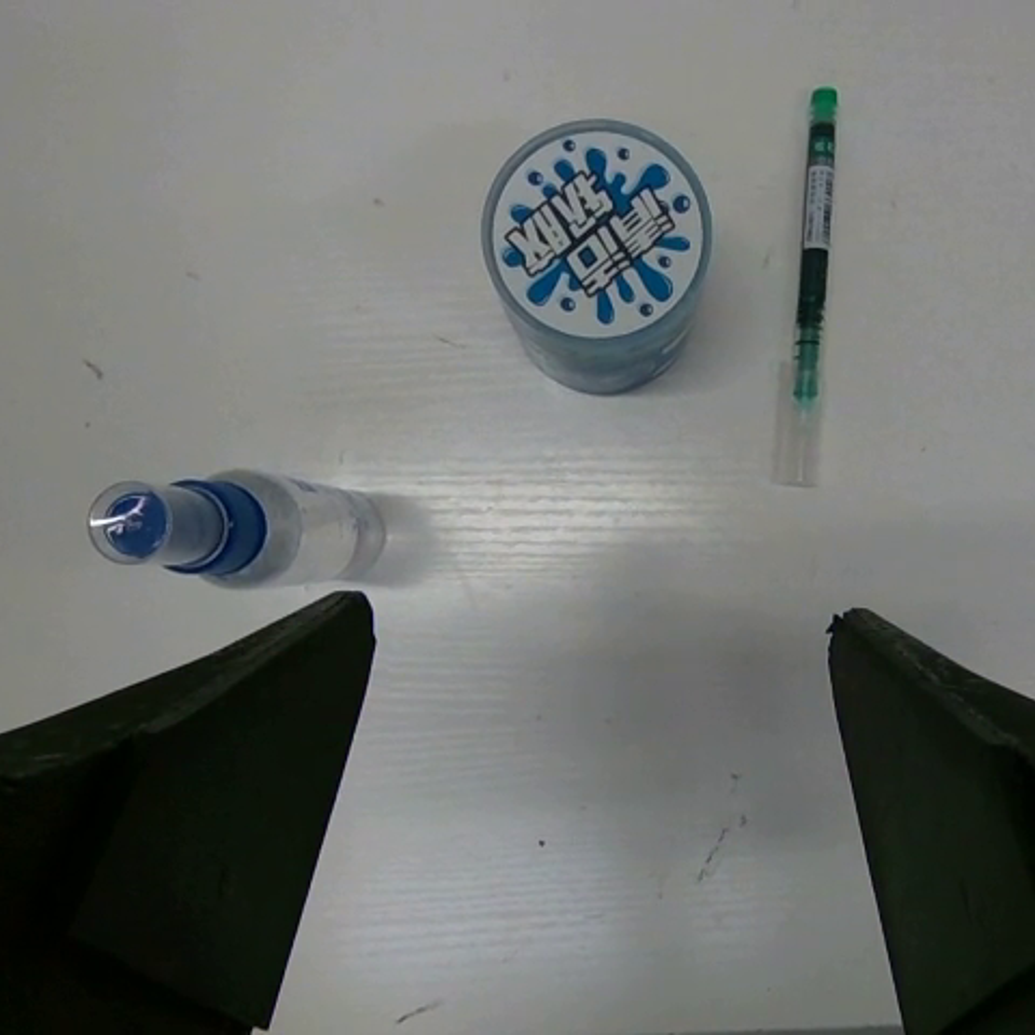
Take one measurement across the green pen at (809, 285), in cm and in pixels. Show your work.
True span ~ 14.0 cm
Opposite edges: (793, 483), (826, 90)
Apparent span = sqrt((826 - 793)**2 + (483 - 90)**2) = 394 px
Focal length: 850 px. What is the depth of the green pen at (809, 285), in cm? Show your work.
Distance from the camera = focal length * true span / apparent span = 850 * 14.0 / 394 = 30.2 cm
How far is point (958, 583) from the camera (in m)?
0.298
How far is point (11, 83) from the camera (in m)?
0.301
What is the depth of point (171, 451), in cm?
29.8
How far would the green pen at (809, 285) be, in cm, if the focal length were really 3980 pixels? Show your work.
Distance from the camera = focal length * true span / apparent span = 3980 * 14.0 / 394 = 141.4 cm
